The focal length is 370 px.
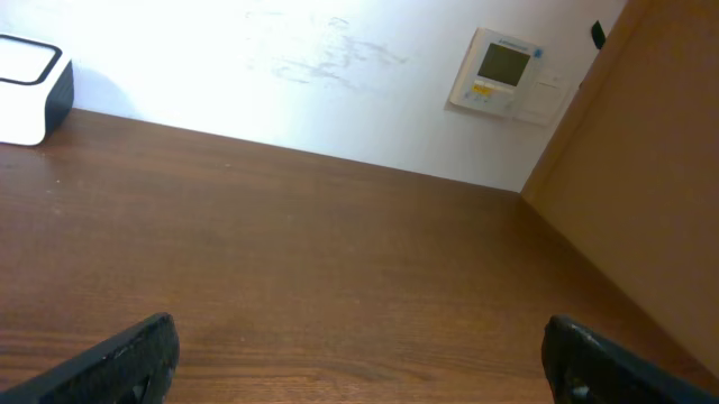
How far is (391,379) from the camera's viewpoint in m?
0.289

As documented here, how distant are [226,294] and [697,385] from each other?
50.7 cm

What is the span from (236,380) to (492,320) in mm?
266

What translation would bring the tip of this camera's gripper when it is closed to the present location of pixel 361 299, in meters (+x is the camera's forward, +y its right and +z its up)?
(0.263, 0.005, -0.062)

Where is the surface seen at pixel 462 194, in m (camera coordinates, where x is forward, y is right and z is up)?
(0.668, 0.194, 0.011)

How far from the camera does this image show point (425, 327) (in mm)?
350

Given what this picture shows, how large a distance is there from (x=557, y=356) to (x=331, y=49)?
1.814ft

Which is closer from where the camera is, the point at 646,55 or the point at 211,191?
the point at 211,191

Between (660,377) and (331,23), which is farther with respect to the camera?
(331,23)

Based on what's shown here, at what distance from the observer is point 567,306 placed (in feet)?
1.484

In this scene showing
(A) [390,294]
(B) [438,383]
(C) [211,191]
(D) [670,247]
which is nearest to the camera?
(B) [438,383]

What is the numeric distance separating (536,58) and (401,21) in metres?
0.255

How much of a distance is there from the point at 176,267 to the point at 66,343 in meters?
0.097

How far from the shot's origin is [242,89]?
56.5 cm

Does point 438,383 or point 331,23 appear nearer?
point 438,383

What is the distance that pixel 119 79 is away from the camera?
0.524m

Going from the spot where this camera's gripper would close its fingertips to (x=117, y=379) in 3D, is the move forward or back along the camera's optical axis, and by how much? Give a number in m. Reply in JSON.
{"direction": "back", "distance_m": 0.022}

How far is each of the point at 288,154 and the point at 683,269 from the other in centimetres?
58.1

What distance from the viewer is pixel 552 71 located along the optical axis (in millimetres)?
647

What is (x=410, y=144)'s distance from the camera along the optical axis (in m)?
0.666

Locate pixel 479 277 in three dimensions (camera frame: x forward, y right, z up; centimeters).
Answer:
(45.1, 15.2, -9.6)

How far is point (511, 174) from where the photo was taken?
2.438ft

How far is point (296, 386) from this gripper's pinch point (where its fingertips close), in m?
0.199

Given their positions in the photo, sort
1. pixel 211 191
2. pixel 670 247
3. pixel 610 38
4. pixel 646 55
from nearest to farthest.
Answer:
pixel 211 191 < pixel 670 247 < pixel 646 55 < pixel 610 38

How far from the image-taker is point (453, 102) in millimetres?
639

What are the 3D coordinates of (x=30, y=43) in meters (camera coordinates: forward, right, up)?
(0.448, -0.403, 0.195)

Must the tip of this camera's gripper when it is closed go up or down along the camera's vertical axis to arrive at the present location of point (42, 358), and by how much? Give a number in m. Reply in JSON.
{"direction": "down", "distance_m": 0.065}
